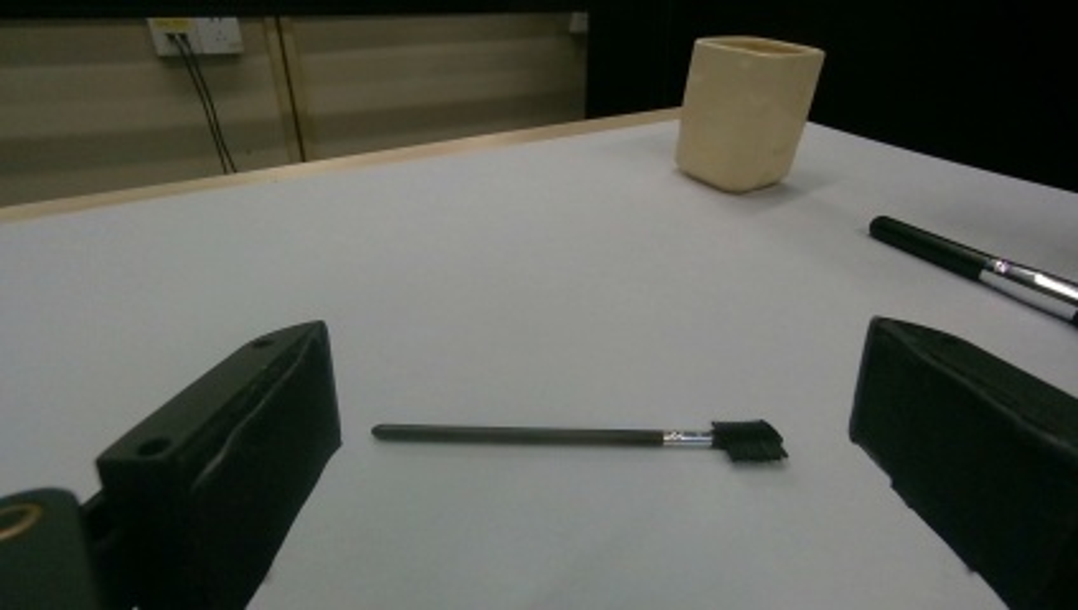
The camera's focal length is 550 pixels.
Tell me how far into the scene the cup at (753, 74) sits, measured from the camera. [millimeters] Roughly 405mm from the viewpoint.
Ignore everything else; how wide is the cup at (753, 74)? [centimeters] It's about 9.5cm across.
